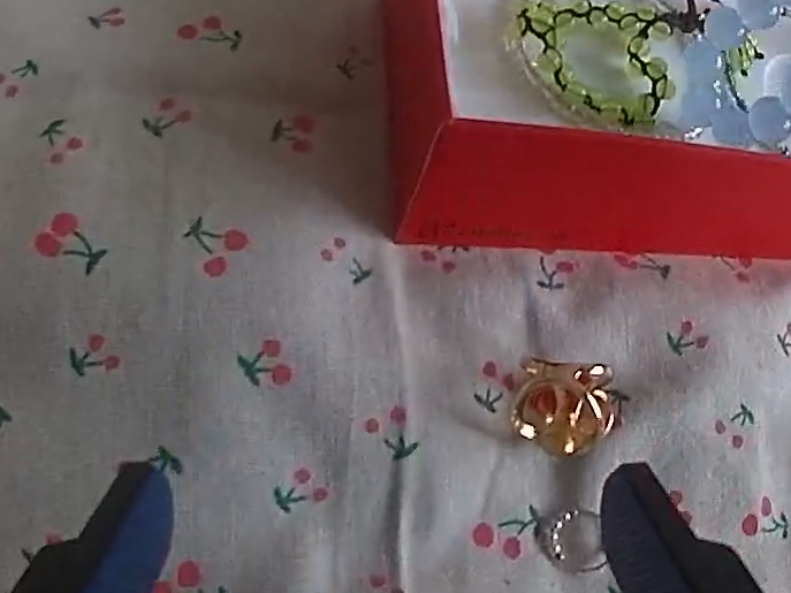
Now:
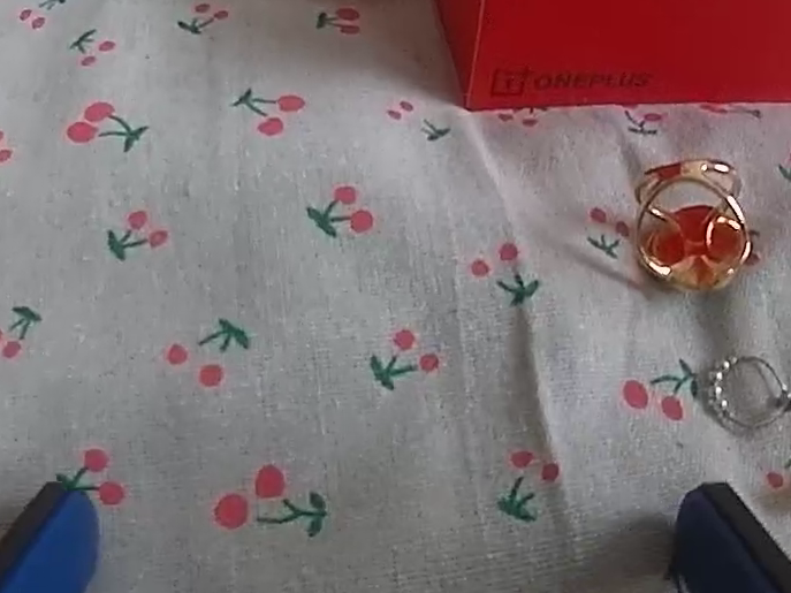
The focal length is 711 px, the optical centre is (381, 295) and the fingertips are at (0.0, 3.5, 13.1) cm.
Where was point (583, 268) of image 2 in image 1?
[461, 427]
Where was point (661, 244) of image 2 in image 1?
[534, 411]
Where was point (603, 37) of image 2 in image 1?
[529, 208]
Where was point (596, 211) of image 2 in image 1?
[489, 364]
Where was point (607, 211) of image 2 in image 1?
[498, 364]
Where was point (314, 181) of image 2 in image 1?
[246, 330]
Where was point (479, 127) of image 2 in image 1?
[401, 270]
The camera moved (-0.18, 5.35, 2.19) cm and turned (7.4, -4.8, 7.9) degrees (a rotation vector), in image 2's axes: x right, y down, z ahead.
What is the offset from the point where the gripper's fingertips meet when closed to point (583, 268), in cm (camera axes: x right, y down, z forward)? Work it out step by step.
Match in image 1: (461, 427)
Lens distortion: small
With the camera's turn undone = (461, 427) rotated by (-7.4, 4.8, -7.9) degrees = (550, 510)
Disparity in y = 510 - 268 = 242 px
Pixels from centre = 510 - 295 = 215 px
Depth = (focal length * move down - pixels from centre * move ahead) / disparity = (711 * 5.35 - 215 * 2.19) / 242 = (3803.85 - 470.85) / 242 = 3333 / 242 = 13.8 cm
Right of the camera = (x - centre x) * depth / focal length = (583 - 381) * 13.8 / 711 = 3.9 cm
Down from the camera = (y - centre y) * depth / focal length = (268 - 295) * 13.8 / 711 = -0.5 cm
From the fingertips = (right, down, depth) - fingertips = (3.9, -0.5, 13.8) - (0.0, 3.5, 13.1) = (3.9, -4.0, 0.7) cm
Would the fingertips close on that exact spot? no
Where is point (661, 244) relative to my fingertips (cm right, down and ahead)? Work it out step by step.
Match in image 1: (534, 411)
Lens distortion: large, but it mostly cancels out here
With the camera's turn undone = (534, 411) rotated by (-7.4, 4.8, -7.9) degrees = (625, 484)
Disparity in y = 484 - 244 = 240 px
Pixels from centre = 484 - 295 = 189 px
Depth = (focal length * move down - pixels from centre * move ahead) / disparity = (711 * 5.35 - 189 * 2.19) / 240 = (3803.85 - 413.91) / 240 = 3389.94 / 240 = 14.1 cm
Right of the camera ≈ 5.9 cm
Down from the camera ≈ -1.1 cm
From the fingertips = (right, down, depth) - fingertips = (5.9, -1.1, 14.1) - (0.0, 3.5, 13.1) = (5.9, -4.6, 1.0) cm
Would the fingertips close on that exact spot? no
